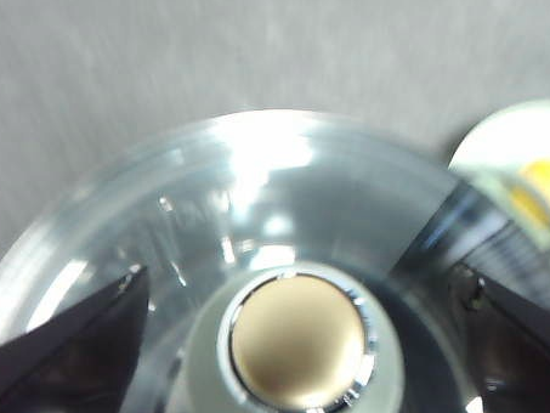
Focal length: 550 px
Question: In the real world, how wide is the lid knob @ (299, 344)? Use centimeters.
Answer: 3.8 centimeters

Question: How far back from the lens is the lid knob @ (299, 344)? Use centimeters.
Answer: 15.7 centimeters

